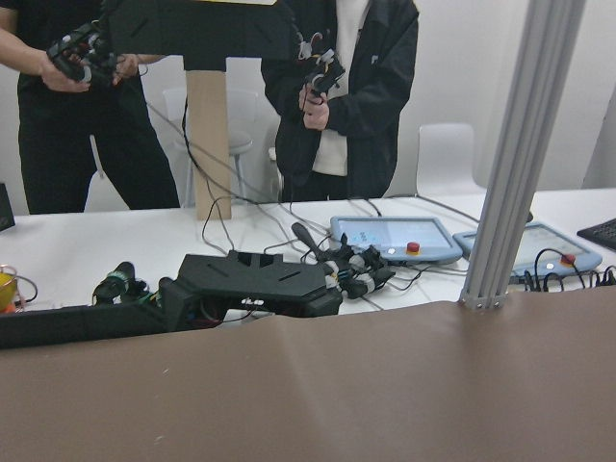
From where the picture was taken, the spot at (397, 65) is about 1.094 meters away.
From the camera, the spot at (388, 104) is more distant than the spot at (114, 254) by 0.198 meters.
The depth at the spot at (532, 30) is 0.499 meters.
The spot at (46, 257) and the spot at (532, 30) sit about 0.903 meters from each other.
Relative to the camera, the spot at (518, 209) sits at a depth of 0.574 meters.
From the viewpoint of this photo, the spot at (46, 257) is 0.884 meters away.
The distance from the camera to the spot at (176, 387) is 0.511 meters.
